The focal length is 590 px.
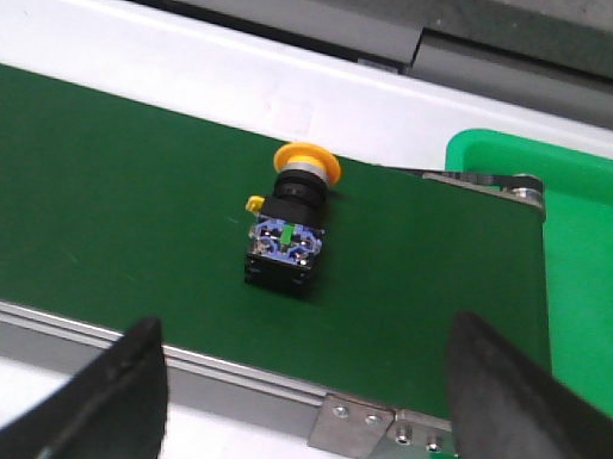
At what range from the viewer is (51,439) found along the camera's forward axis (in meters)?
0.076

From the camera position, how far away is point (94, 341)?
0.285 m

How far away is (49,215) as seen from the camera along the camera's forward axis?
304 mm

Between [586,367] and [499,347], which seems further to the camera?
[586,367]

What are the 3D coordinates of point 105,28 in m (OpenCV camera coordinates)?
(-0.172, -0.173, 0.499)

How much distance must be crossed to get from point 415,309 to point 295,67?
0.922 ft

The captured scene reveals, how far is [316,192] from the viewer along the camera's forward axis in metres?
0.308

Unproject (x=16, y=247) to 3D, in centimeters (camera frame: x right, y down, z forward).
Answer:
(-14.2, 0.9, 29.0)

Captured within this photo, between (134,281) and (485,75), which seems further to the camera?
(485,75)

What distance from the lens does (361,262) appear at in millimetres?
318

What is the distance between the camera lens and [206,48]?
0.504 metres

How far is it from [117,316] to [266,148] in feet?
0.437

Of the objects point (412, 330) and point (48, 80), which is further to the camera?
point (48, 80)

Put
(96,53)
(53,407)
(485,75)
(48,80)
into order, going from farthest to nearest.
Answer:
1. (485,75)
2. (96,53)
3. (48,80)
4. (53,407)

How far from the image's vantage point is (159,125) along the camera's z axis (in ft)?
1.151

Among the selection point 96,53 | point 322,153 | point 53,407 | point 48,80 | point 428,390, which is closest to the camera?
point 53,407

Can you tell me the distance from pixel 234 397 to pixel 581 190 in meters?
0.312

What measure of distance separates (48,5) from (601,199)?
1.596 feet

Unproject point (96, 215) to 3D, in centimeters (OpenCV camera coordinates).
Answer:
(-11.0, -0.8, 30.9)

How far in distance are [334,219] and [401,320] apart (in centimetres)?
6.8

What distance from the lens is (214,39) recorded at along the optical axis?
1.678 feet

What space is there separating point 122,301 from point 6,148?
11.7 cm

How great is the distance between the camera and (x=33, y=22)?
0.489 metres
